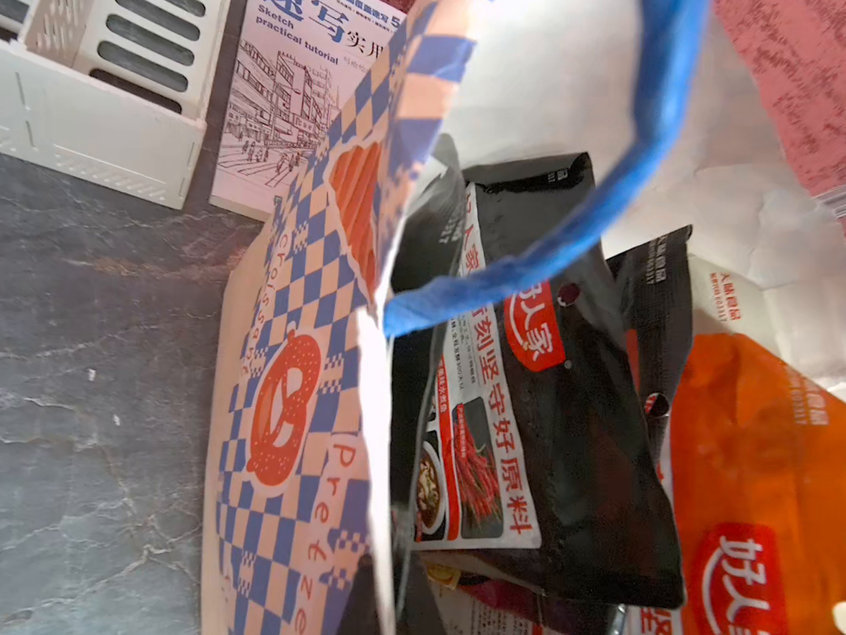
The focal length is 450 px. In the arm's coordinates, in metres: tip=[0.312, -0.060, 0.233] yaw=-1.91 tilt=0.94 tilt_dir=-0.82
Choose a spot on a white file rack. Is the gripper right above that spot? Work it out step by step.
White file rack: at (34, 40)
Spot straight below the gripper: (200, 517)
Error right in the picture ≈ -0.117 m
Error up in the picture ≈ 0.214 m
Picture right, in the arm's axes = (cos(yaw), sin(yaw)) = (cos(-1.91), sin(-1.91)) = (-0.333, -0.943)
Picture up, in the arm's axes = (-sin(yaw), cos(yaw)) = (0.943, -0.333)
Move = error right * picture right + error up * picture up = -0.117 * (-0.333, -0.943) + 0.214 * (0.943, -0.333) = (0.241, 0.039) m
Goal = tip + move = (0.312, -0.060) + (0.241, 0.039) = (0.553, -0.021) m
Distance to move = sqrt(0.241^2 + 0.039^2) = 0.244 m
Lined up (within 0.02 m)? 0.244 >= 0.02, so no
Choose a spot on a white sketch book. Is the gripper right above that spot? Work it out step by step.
White sketch book: at (318, 30)
Spot straight below the gripper: (200, 517)
Error right in the picture ≈ 0.051 m
Error up in the picture ≈ 0.384 m
Picture right, in the arm's axes = (cos(yaw), sin(yaw)) = (cos(-1.91), sin(-1.91)) = (-0.333, -0.943)
Picture up, in the arm's axes = (-sin(yaw), cos(yaw)) = (0.943, -0.333)
Move = error right * picture right + error up * picture up = 0.051 * (-0.333, -0.943) + 0.384 * (0.943, -0.333) = (0.345, -0.176) m
Goal = tip + move = (0.312, -0.060) + (0.345, -0.176) = (0.657, -0.236) m
Distance to move = sqrt(0.345^2 + (-0.176)^2) = 0.387 m
Lined up (within 0.02 m)? 0.387 >= 0.02, so no
